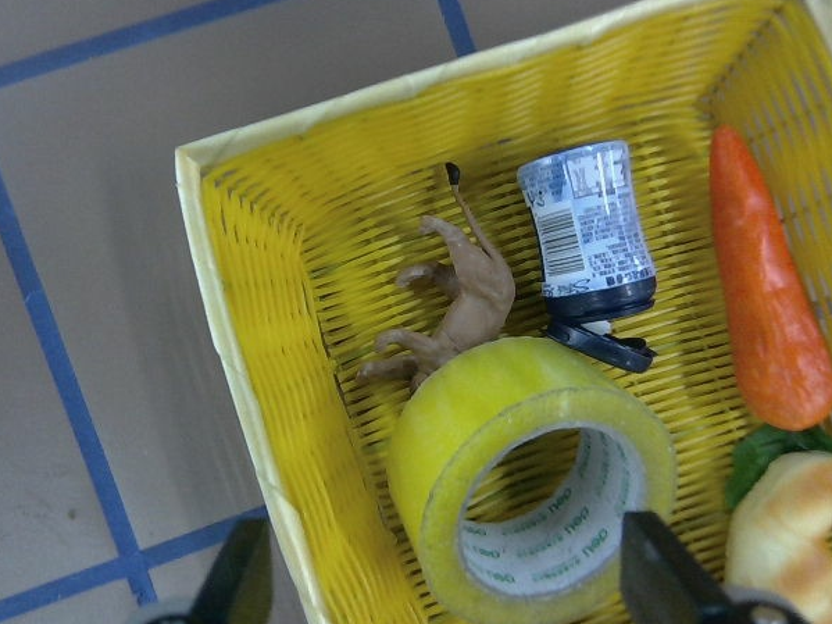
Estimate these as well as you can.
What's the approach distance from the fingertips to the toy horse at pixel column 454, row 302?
13.3 cm
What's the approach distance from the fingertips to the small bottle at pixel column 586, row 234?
11.7 cm
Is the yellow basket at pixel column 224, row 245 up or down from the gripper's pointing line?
up
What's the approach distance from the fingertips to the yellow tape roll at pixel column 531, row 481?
14.5 cm
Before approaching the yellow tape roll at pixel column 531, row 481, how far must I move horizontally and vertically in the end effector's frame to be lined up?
right: 5.3 cm, then down: 4.5 cm
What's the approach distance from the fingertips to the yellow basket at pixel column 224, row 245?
10.7 cm
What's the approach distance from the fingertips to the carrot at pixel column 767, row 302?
12.8 cm
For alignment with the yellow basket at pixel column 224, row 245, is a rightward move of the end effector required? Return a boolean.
false
